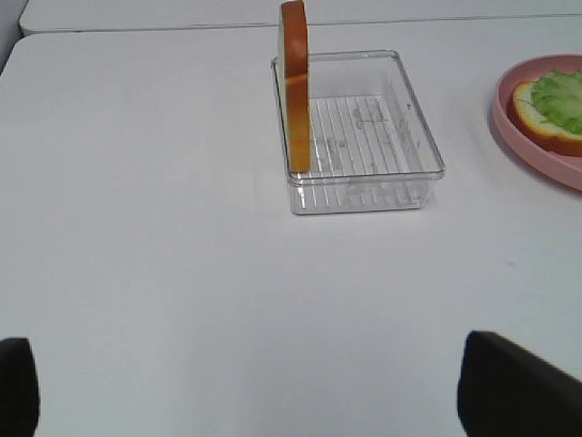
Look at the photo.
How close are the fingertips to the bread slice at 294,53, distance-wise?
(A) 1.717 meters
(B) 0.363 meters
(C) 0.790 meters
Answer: B
